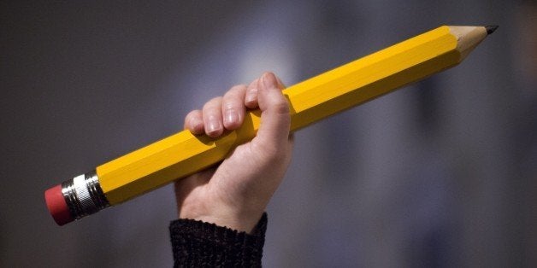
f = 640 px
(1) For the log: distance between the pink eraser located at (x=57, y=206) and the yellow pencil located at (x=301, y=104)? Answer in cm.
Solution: 21.7 cm
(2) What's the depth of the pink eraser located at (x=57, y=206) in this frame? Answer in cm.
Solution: 53.1 cm
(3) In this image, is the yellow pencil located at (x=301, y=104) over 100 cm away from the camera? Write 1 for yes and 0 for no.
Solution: 0
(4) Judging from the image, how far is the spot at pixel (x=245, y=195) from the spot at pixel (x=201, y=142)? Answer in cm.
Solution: 5.9 cm
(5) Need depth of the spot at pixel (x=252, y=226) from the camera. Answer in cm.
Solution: 55.1 cm
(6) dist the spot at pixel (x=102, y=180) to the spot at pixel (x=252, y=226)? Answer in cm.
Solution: 13.2 cm
